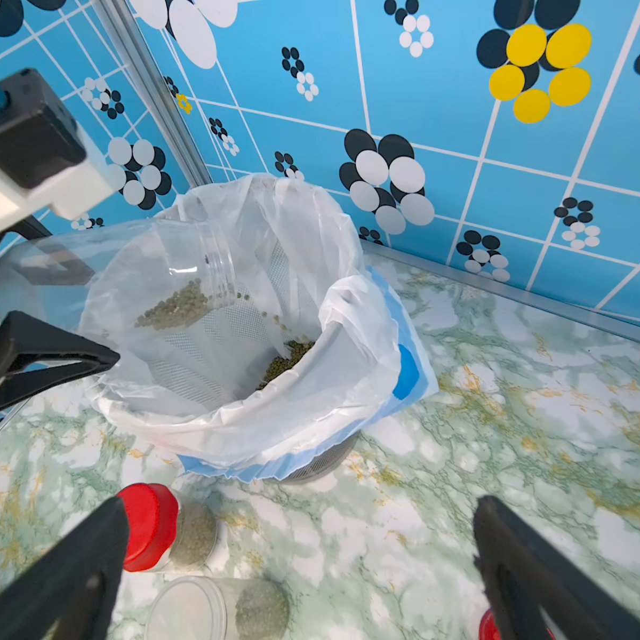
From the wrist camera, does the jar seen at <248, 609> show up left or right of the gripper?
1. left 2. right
1.
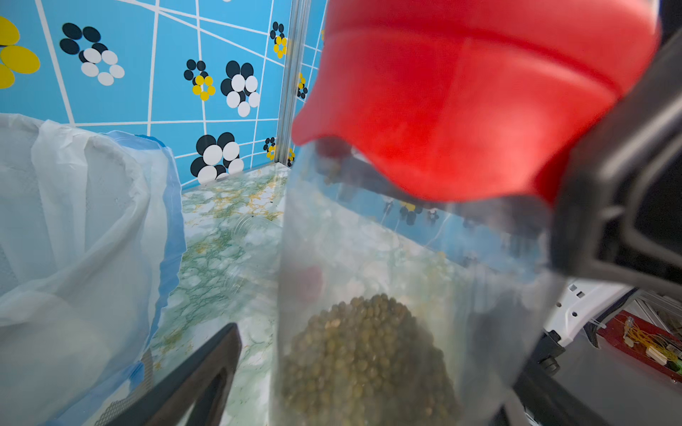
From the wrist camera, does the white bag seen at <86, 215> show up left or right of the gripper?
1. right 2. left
2.
